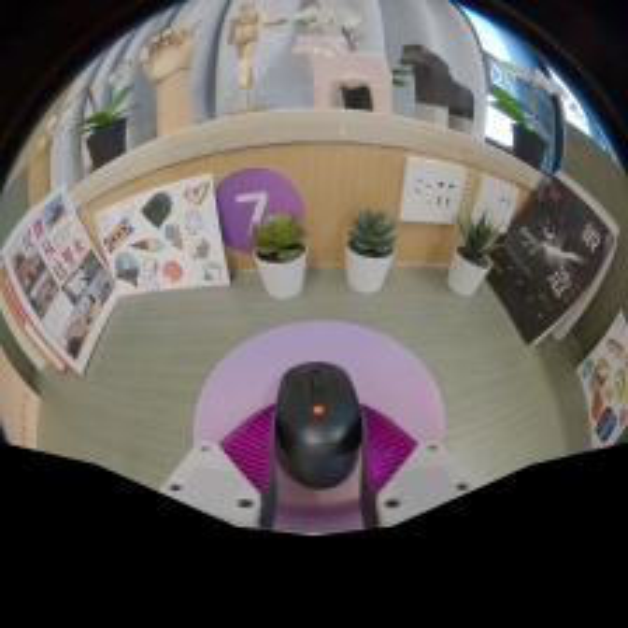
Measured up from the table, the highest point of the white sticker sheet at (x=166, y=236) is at 0.139 meters.
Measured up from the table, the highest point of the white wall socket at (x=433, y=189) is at 0.158 meters.
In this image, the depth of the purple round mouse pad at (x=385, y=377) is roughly 0.224 meters.
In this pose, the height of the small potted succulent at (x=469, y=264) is 0.106 meters.
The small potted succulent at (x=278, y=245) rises 0.092 meters from the table.
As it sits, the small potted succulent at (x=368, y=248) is 0.095 meters tall.
